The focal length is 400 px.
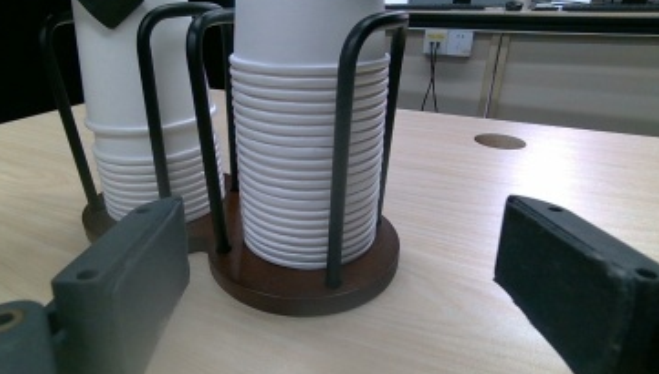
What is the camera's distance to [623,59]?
1308 mm

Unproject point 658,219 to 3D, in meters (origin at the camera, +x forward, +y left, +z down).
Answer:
(0.273, -0.217, 0.022)

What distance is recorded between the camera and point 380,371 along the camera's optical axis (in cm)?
15.8

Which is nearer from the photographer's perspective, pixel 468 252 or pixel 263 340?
pixel 263 340

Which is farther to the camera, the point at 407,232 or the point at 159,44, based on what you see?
the point at 407,232

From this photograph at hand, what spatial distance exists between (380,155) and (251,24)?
0.09m

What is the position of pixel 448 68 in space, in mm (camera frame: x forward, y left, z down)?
(1540, -450, -452)

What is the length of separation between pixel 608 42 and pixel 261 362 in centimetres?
156.1

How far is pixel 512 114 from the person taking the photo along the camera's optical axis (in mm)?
1506

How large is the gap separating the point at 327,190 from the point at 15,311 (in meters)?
0.13

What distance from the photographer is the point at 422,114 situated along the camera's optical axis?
1.662 ft

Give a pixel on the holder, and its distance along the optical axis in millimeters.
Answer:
(305, 289), 184 millimeters

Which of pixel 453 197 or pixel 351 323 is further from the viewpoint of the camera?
pixel 453 197

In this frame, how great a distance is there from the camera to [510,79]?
1466 mm

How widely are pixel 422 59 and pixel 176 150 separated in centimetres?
149.7

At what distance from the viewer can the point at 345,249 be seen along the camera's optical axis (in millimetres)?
197

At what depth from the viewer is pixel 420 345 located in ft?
0.56

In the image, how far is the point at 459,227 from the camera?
25.9cm
